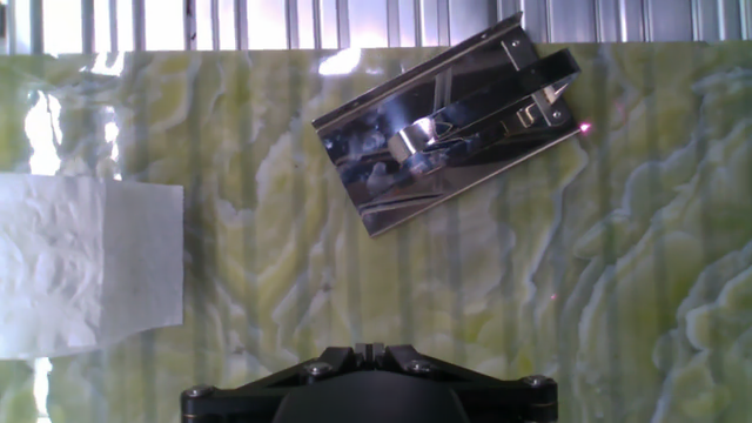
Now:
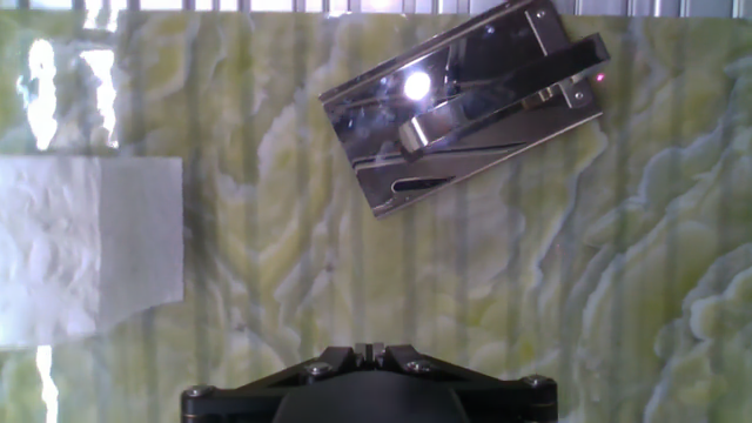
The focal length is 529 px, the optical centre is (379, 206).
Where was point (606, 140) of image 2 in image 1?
[587, 156]
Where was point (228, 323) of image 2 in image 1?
[227, 347]
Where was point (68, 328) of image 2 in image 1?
[69, 341]
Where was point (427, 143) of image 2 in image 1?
[414, 152]
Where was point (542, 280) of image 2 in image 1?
[536, 294]
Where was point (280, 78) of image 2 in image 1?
[276, 108]
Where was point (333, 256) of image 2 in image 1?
[329, 276]
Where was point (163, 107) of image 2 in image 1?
[167, 138]
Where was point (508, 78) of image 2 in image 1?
[486, 90]
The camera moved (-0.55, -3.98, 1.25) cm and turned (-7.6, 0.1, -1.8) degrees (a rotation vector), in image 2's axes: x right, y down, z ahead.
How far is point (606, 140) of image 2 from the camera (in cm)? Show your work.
Match in image 1: (587, 156)
Lens distortion: small
Without the rotation = (587, 156) rotated by (7.6, -0.1, 1.8) degrees = (593, 91)
Disparity in y = 91 - 140 = -49 px
Pixels from centre = 91 - 206 = -115 px
Depth = (focal length × move down - pixels from centre × move ahead) / disparity = (529 × (-3.98) - (-115) × 1.25) / (-49) = (-2105.42 - (-143.75)) / (-49) = -1961.67 / (-49) = 40.0 cm
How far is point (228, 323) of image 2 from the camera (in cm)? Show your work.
Match in image 1: (227, 347)
Lens distortion: small
Without the rotation = (227, 347) rotated by (7.6, -0.1, 1.8) degrees = (227, 269)
Disparity in y = 269 - 323 = -54 px
Pixels from centre = 269 - 206 = 63 px
Depth = (focal length × move down - pixels from centre × move ahead) / disparity = (529 × (-3.98) - 63 × 1.25) / (-54) = (-2105.42 - 78.75) / (-54) = -2184.17 / (-54) = 40.4 cm
